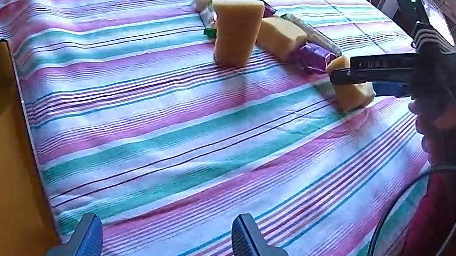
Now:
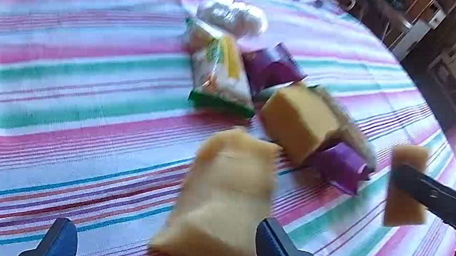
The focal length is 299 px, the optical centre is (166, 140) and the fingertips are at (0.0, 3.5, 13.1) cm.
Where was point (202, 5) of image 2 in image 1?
out of view
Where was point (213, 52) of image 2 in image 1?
[212, 6]
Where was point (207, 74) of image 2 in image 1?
[211, 18]
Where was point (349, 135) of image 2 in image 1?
[316, 38]
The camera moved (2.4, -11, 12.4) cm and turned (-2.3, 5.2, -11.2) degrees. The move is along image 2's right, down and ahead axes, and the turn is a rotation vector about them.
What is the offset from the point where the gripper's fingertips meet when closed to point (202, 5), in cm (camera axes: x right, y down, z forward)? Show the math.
Match in image 1: out of view, so can't triangulate
Depth by eye: about 29.4 cm
Right of the camera: about 3.9 cm
Down from the camera: about -14.5 cm
From the fingertips = (right, down, depth) - fingertips = (3.9, -14.5, 29.4) - (0.0, 3.5, 13.1) = (3.9, -18.0, 16.3) cm
Would the fingertips close on that exact spot? no
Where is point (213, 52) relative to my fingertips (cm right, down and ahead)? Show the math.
Match in image 1: (212, 6)
Lens distortion: too large to triangulate
Depth by eye: about 25.6 cm
Right of the camera: about 4.3 cm
Down from the camera: about -7.9 cm
From the fingertips = (right, down, depth) - fingertips = (4.3, -7.9, 25.6) - (0.0, 3.5, 13.1) = (4.3, -11.4, 12.5) cm
Would the fingertips close on that exact spot? no
